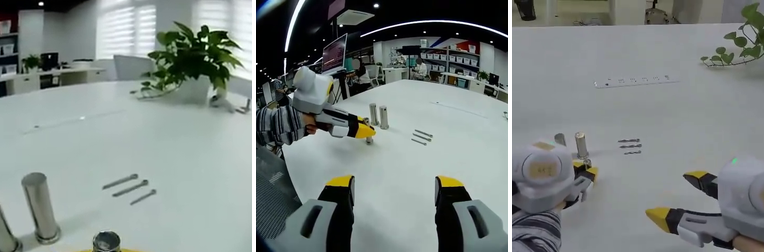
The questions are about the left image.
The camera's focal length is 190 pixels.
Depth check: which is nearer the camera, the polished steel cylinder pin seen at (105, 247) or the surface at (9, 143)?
I'd say the polished steel cylinder pin seen at (105, 247).

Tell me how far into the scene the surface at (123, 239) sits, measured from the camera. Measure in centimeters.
Around 15.2cm.

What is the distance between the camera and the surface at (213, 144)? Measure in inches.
15.1in or so.

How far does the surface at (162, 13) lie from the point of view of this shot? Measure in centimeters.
Somewhere near 283.0cm.

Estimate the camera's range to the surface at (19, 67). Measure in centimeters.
Approximately 428.7cm.

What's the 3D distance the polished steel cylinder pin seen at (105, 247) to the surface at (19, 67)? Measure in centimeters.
That's roughly 523.0cm.

